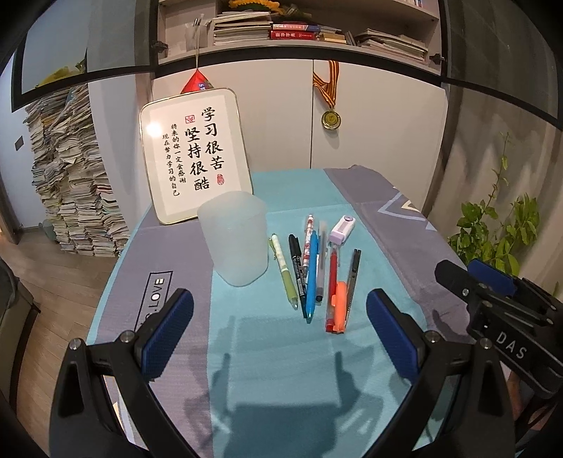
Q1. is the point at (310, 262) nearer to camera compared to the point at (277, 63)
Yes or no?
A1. Yes

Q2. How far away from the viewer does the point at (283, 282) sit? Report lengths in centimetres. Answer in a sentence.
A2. The depth of the point at (283, 282) is 26.5 cm.

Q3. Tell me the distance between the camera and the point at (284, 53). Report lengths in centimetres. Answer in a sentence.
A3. In this image, the depth of the point at (284, 53) is roughly 48.9 cm.

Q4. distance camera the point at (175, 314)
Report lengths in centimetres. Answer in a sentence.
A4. The z-distance from the camera to the point at (175, 314) is 8.5 cm.

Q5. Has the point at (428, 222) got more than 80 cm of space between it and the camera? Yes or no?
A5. No

